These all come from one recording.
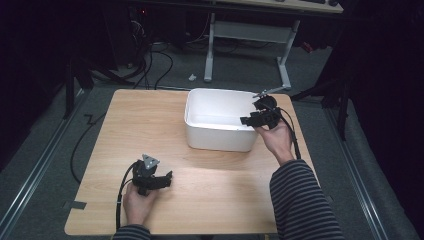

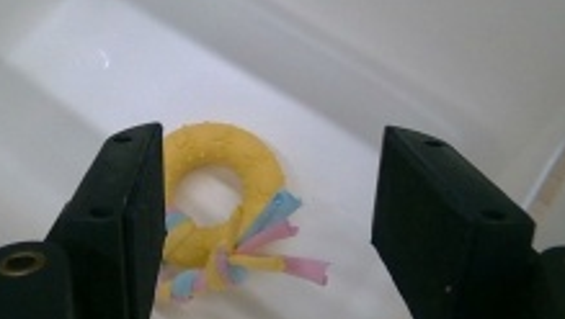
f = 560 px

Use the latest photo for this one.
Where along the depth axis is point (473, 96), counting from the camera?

26.2 cm.

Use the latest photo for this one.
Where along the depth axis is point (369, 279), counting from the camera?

25.7 cm.

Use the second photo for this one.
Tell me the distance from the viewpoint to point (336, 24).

28.8 cm.

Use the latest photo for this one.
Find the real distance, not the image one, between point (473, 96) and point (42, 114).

21.0 cm.

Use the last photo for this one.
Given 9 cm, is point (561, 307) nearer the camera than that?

Yes.

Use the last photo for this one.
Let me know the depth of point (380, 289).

25.5 cm.

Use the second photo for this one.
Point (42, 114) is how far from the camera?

27.7 cm.

